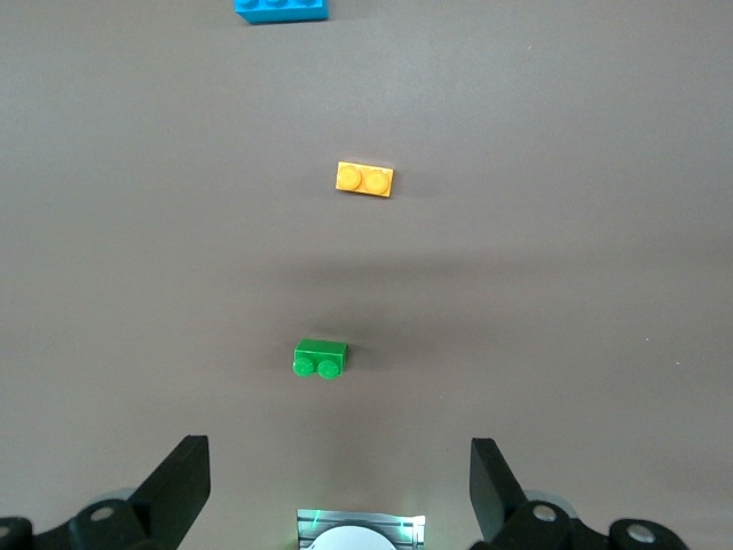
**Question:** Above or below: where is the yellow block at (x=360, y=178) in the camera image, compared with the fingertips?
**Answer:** above

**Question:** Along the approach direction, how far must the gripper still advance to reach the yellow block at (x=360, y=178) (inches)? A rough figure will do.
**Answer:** 14 in

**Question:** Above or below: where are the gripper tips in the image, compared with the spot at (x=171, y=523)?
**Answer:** above

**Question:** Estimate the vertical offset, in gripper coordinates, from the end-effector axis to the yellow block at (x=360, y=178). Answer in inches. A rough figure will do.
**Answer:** up by 6 in

